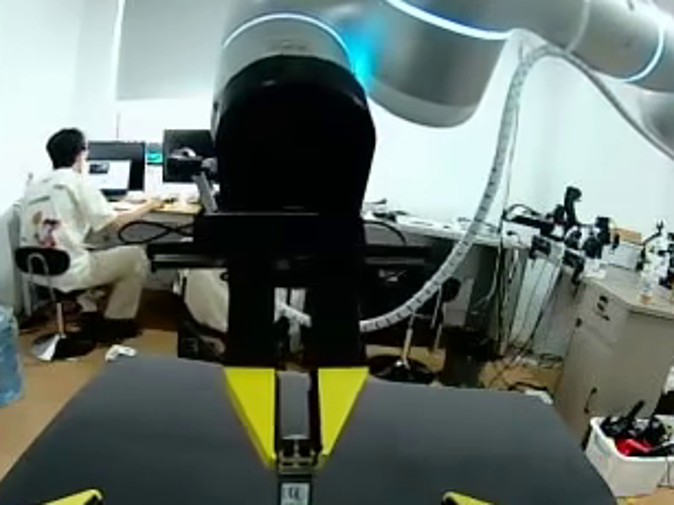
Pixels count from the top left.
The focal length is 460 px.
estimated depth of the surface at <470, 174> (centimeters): 289
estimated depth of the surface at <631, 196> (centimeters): 285
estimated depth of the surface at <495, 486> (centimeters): 45
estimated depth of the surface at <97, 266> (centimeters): 203
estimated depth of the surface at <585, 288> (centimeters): 193
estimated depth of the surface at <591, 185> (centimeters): 287
